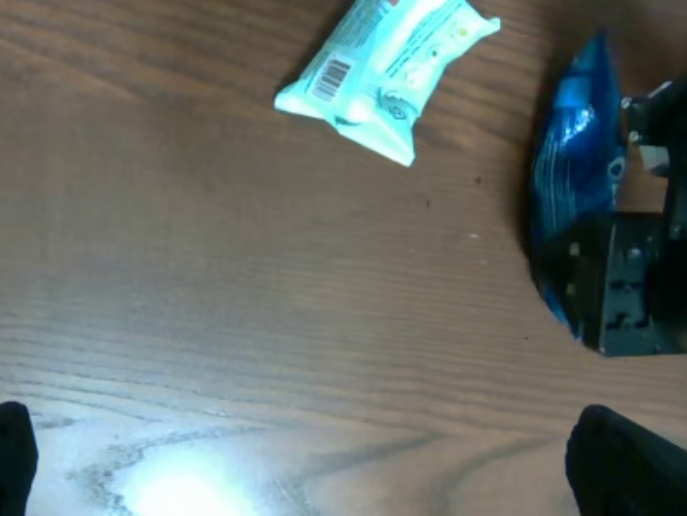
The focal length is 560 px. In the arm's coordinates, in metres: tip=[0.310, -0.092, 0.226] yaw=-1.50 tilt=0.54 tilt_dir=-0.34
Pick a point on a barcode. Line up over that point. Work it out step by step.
Barcode: at (331, 78)
Going straight down, the gripper lands at: (201, 307)
Error right in the image ~ 0.066 m
Error up in the image ~ 0.129 m
Image right, in the arm's axes = (cos(yaw), sin(yaw)) = (cos(-1.50), sin(-1.50)) = (0.071, -0.997)
Image up, in the arm's axes = (-sin(yaw), cos(yaw)) = (0.997, 0.071)
Move = error right * image right + error up * image up = 0.066 * (0.071, -0.997) + 0.129 * (0.997, 0.071) = (0.133, -0.057) m
Target = tip + move = (0.310, -0.092) + (0.133, -0.057) = (0.443, -0.149) m
Distance to move = sqrt(0.133**2 + (-0.057)**2) = 0.145 m
Already lined up (within 0.02 m)? 0.145 >= 0.02, so no
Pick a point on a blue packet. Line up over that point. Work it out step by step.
Blue packet: at (577, 174)
Going straight down, the gripper lands at: (201, 307)
Error right in the image ~ 0.219 m
Error up in the image ~ 0.082 m
Image right, in the arm's axes = (cos(yaw), sin(yaw)) = (cos(-1.50), sin(-1.50)) = (0.071, -0.997)
Image up, in the arm's axes = (-sin(yaw), cos(yaw)) = (0.997, 0.071)
Move = error right * image right + error up * image up = 0.219 * (0.071, -0.997) + 0.082 * (0.997, 0.071) = (0.097, -0.213) m
Target = tip + move = (0.310, -0.092) + (0.097, -0.213) = (0.407, -0.305) m
Distance to move = sqrt(0.097**2 + (-0.213)**2) = 0.234 m
Already lined up (within 0.02 m)? 0.234 >= 0.02, so no
